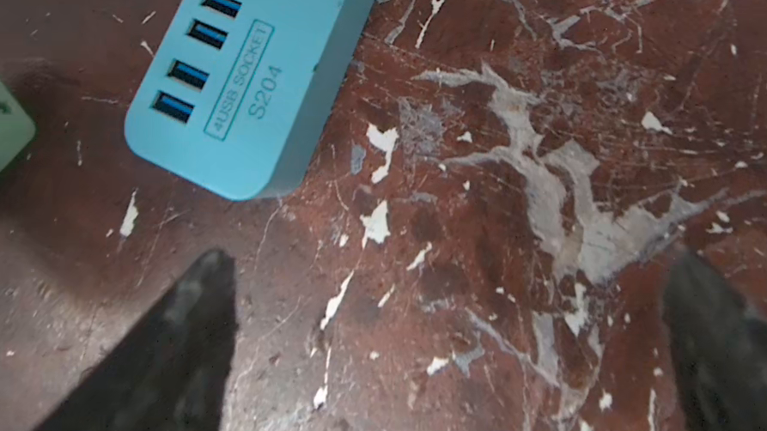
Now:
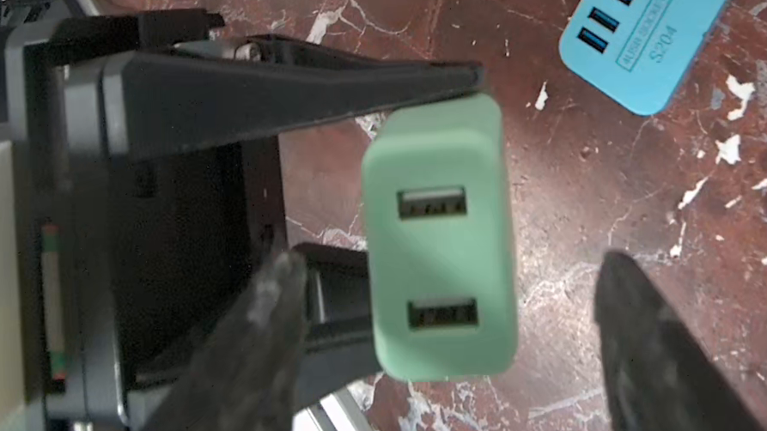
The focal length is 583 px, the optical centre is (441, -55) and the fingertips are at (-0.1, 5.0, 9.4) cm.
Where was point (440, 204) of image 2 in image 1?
out of view
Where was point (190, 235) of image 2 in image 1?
out of view
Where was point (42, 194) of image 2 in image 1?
out of view
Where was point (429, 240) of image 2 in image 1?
out of view
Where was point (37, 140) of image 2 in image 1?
out of view
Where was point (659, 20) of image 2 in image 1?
[259, 60]
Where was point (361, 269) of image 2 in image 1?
out of view
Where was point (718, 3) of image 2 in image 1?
[333, 26]
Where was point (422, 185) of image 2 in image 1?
out of view
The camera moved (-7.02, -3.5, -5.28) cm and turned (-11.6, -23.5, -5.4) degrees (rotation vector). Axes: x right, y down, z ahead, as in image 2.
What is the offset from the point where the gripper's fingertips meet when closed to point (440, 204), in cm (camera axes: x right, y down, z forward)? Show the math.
Same point in image 1: out of view, so can't triangulate
Depth ≈ 10.5 cm
Right of the camera ≈ 0.0 cm
Down from the camera ≈ 4.4 cm
From the fingertips = (right, down, depth) − fingertips = (0.0, 4.4, 10.5) − (-0.1, 5.0, 9.4) = (0.1, -0.6, 1.1) cm
Would the fingertips close on that exact spot? maybe
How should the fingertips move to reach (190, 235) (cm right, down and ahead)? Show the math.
Same point in image 1: out of view, so can't triangulate
Depth ≈ 14.8 cm
Right of the camera ≈ -6.4 cm
Down from the camera ≈ 6.9 cm
From the fingertips = (right, down, depth) − fingertips = (-6.4, 6.9, 14.8) − (-0.1, 5.0, 9.4) = (-6.3, 1.9, 5.4) cm
Would the fingertips close on that exact spot? no
